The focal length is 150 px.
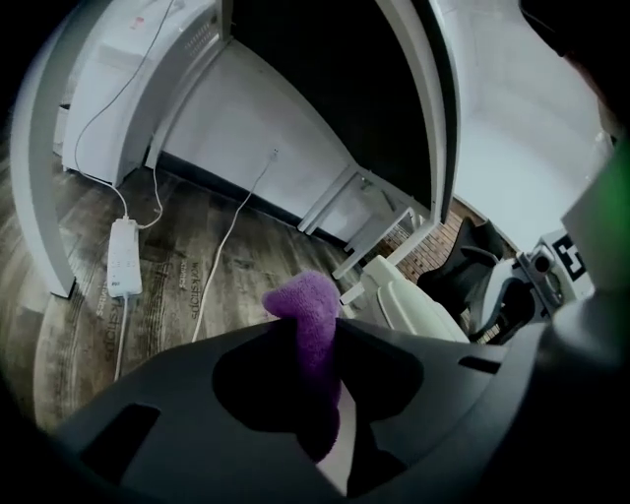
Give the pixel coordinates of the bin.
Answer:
(414,309)

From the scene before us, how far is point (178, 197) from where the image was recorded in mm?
517

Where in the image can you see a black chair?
(481,265)

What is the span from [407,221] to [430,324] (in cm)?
125.0

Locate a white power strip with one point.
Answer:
(124, 272)

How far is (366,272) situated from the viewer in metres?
0.177

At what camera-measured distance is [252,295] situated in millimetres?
478

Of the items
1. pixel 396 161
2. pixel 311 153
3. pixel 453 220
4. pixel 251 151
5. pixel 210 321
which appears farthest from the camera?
pixel 453 220

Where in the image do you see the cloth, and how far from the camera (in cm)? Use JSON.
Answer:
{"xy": [307, 309], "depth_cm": 8.8}

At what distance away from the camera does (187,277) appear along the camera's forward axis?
35.0 cm

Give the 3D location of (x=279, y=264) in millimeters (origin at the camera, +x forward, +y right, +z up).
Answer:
(722, -177, -86)

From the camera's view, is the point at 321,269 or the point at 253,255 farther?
the point at 321,269

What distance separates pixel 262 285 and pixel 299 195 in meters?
0.755

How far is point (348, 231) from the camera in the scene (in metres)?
1.645

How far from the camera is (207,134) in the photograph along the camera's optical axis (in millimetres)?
545

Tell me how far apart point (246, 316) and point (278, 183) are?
824 millimetres

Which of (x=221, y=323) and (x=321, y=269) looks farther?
(x=321, y=269)

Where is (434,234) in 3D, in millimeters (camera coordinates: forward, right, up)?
(1397, 1333, 137)

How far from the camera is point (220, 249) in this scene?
0.471 metres

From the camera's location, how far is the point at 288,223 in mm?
1200

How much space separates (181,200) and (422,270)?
2018mm
